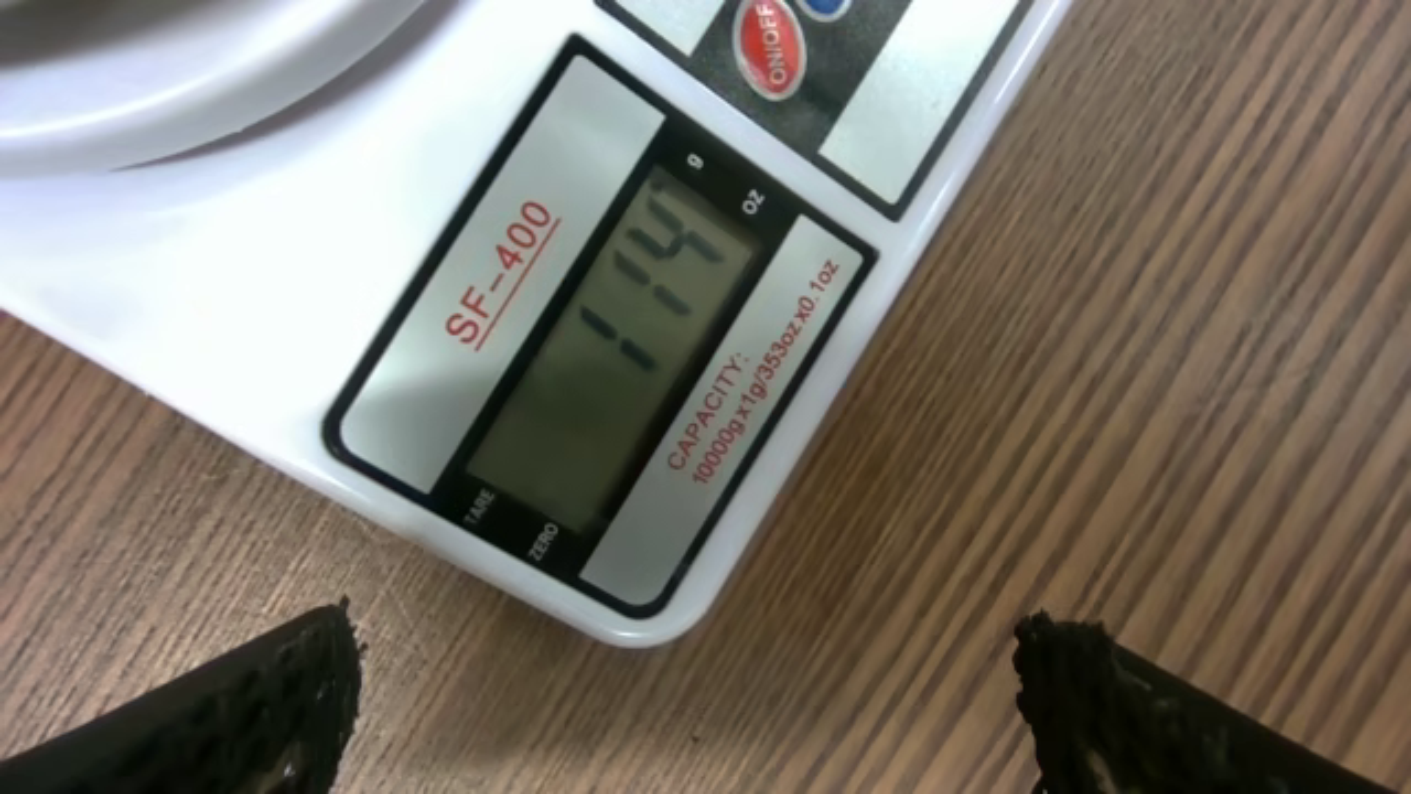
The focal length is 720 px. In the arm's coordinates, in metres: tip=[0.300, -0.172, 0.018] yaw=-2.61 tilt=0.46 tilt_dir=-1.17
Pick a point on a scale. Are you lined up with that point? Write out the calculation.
Scale: at (265, 287)
Where the gripper would land: (696, 619)
Offset right in the image ≈ -0.059 m
Offset up in the image ≈ 0.048 m
Image right, in the arm's axes = (cos(yaw), sin(yaw)) = (cos(-2.61), sin(-2.61)) = (-0.862, -0.507)
Image up, in the arm's axes = (-sin(yaw), cos(yaw)) = (0.507, -0.862)
Move = offset right × image right + offset up × image up = -0.059 × (-0.862, -0.507) + 0.048 × (0.507, -0.862) = (0.075, -0.011) m
Goal = tip + move = (0.300, -0.172) + (0.075, -0.011) = (0.375, -0.183) m
Distance to move = √(0.075² + (-0.011)²) = 0.076 m
Lined up (within 0.02 m)? 0.076 ≥ 0.02, so no
